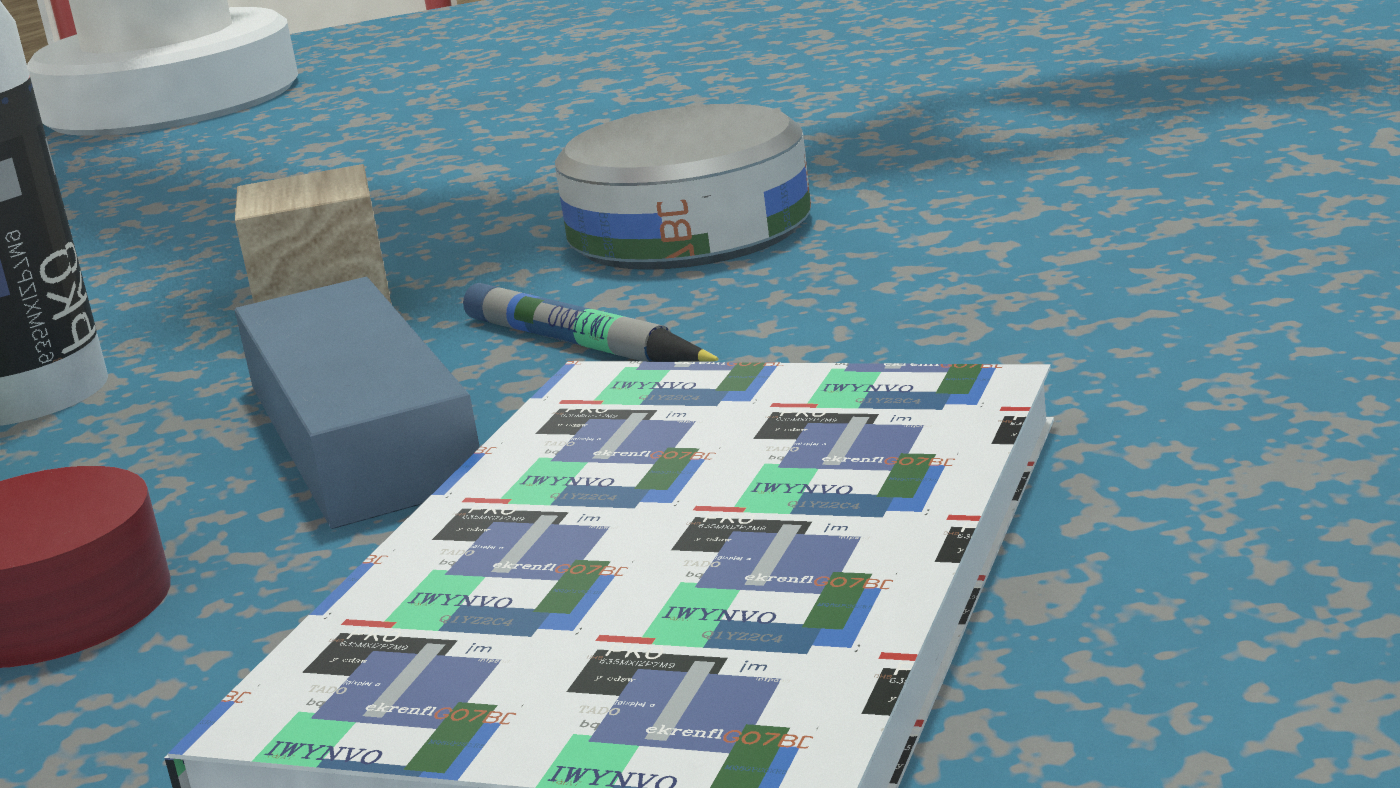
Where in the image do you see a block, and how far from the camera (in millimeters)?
(356,399), 489 millimeters

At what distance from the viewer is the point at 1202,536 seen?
419 millimetres

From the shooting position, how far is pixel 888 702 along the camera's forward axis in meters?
0.345

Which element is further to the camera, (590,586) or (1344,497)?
(1344,497)

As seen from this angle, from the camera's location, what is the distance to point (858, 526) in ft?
1.349

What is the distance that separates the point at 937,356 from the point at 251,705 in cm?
23.3

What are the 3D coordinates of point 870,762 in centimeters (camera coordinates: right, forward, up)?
(2.9, 32.9, -6.3)

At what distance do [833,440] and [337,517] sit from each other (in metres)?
0.125

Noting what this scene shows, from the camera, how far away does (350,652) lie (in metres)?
0.388

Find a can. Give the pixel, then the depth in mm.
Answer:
(683,186), 622 mm

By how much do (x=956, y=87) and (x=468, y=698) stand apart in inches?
19.96

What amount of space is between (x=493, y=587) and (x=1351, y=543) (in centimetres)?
18.1

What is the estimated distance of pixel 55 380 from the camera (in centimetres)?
58.4

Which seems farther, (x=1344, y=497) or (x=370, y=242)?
(x=370, y=242)

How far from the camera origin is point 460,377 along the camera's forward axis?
569 millimetres

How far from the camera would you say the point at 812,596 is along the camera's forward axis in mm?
385

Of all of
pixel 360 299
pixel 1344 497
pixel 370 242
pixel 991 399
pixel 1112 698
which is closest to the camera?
pixel 1112 698

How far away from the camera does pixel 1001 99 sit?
785mm

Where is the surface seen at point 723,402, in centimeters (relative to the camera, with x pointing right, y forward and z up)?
(0.6, 48.5, -0.2)
